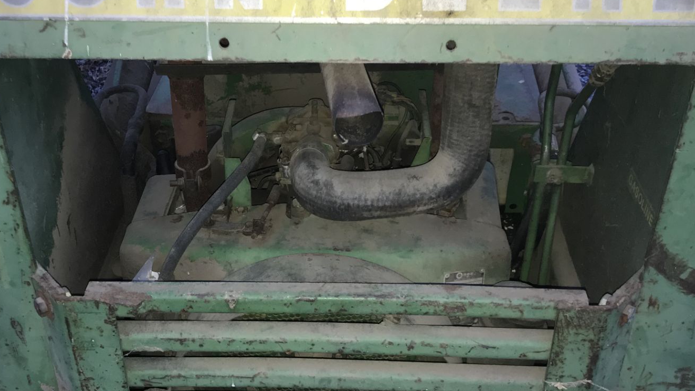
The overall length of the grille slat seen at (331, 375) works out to 0.53m.
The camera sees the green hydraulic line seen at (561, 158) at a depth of 1.58m.
